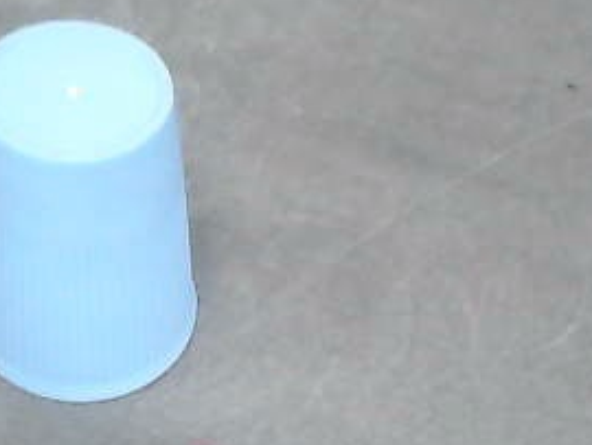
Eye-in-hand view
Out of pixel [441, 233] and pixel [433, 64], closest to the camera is pixel [441, 233].
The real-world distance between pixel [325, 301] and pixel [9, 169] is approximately 0.148m.
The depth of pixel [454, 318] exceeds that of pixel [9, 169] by 0.110m.
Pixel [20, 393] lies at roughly 0.339m from the camera.
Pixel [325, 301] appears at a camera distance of 0.383m.
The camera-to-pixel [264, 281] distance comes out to 0.384m.
